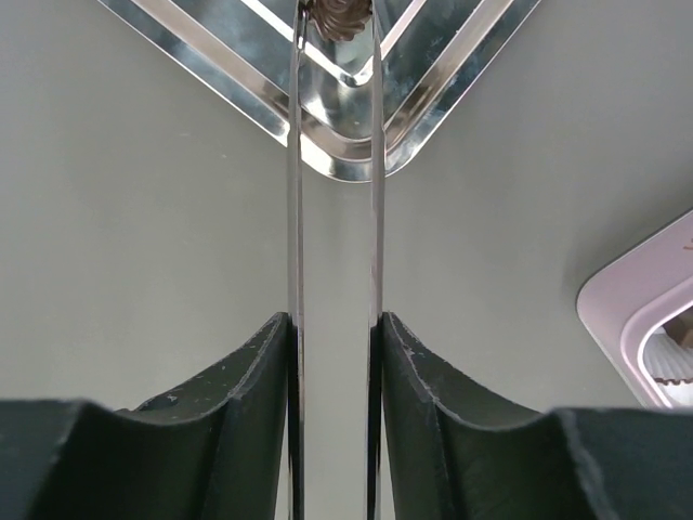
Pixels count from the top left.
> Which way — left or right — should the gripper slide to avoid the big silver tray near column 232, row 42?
Right
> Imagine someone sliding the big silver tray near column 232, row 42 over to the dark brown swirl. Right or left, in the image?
Right
